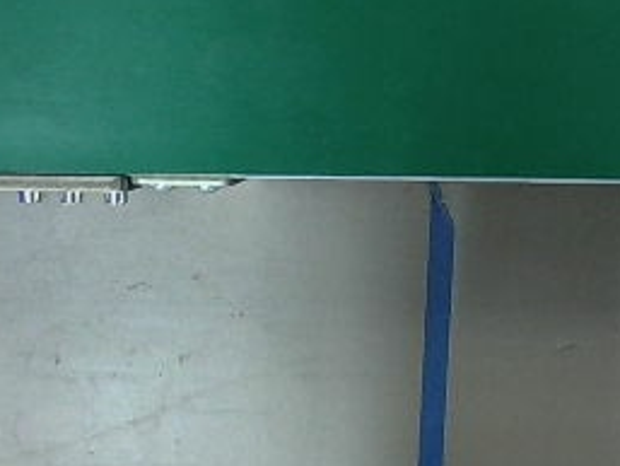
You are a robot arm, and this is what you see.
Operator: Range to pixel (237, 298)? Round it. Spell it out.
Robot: Forty-four centimetres
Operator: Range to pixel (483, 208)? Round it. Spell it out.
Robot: Forty-four centimetres
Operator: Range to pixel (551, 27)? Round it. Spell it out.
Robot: Thirty-six centimetres
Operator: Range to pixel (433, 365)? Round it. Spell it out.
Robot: Forty-four centimetres
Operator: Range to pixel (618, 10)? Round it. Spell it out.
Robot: Thirty-six centimetres
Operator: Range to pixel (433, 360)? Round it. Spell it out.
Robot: Forty-four centimetres
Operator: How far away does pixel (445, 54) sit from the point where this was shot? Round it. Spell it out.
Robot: Thirty-six centimetres
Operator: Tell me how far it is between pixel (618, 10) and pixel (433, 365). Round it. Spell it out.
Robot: Sixteen centimetres
